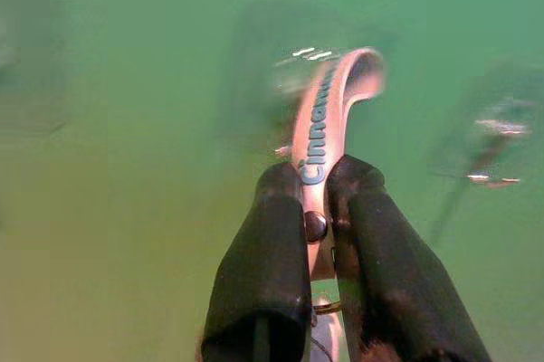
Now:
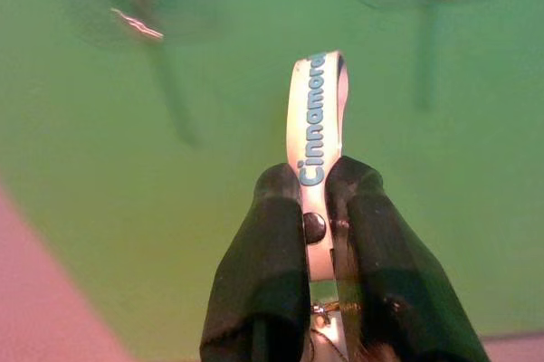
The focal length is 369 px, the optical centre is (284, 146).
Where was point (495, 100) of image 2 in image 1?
hidden
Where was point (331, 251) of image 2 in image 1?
moved
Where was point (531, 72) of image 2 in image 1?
hidden
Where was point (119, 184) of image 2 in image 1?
out of view
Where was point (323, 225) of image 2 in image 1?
moved
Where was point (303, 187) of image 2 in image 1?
moved
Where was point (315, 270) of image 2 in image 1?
moved
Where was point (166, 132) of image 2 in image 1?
out of view
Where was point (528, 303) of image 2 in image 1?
out of view
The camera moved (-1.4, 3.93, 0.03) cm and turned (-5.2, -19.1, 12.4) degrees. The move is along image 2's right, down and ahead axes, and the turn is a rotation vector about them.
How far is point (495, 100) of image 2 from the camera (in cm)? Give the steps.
In image 1: hidden, so can't triangulate
Depth ≈ 14.3 cm
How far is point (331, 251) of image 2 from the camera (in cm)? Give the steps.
In image 1: it moved, so can't triangulate
Depth ≈ 8.5 cm
